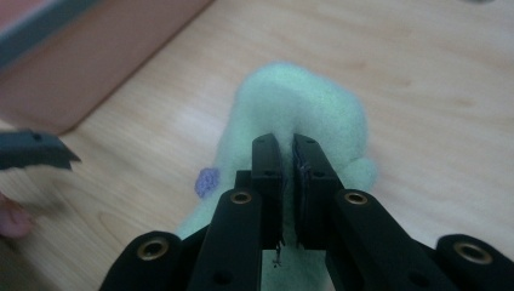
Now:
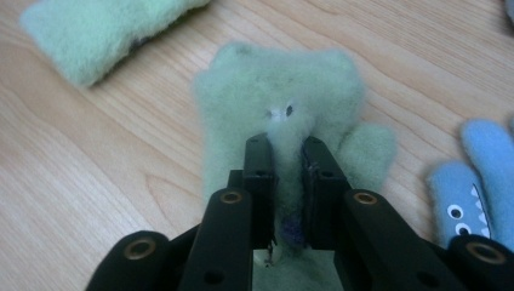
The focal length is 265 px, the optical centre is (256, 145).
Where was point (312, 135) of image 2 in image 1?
moved
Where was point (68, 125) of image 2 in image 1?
out of view
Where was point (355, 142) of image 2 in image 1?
moved
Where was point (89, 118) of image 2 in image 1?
out of view
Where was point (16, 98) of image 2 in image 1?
out of view
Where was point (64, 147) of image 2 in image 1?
out of view
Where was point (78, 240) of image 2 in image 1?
out of view
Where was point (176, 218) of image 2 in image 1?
out of view
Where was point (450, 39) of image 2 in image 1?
out of view
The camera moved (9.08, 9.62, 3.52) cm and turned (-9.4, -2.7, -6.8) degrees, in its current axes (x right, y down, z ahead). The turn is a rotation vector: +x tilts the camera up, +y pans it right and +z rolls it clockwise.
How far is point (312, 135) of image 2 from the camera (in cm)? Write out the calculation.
Match in image 1: it moved, so can't triangulate
Depth by eye: about 9.0 cm
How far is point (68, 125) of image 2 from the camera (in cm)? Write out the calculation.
Match in image 1: out of view, so can't triangulate
Depth by eye: about 13.0 cm
